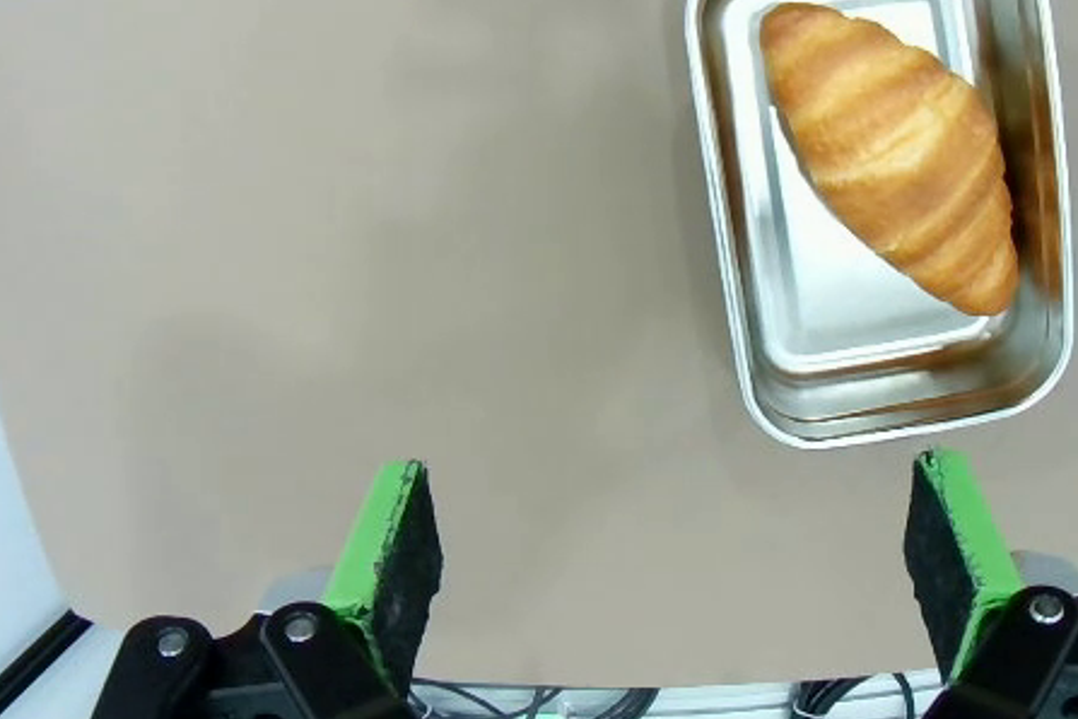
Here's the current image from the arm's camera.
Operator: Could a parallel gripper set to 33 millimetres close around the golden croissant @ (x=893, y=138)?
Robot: no
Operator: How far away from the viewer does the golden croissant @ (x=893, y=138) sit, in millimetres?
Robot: ~292 millimetres
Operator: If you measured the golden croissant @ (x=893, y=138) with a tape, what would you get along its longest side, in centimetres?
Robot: ~12.4 centimetres
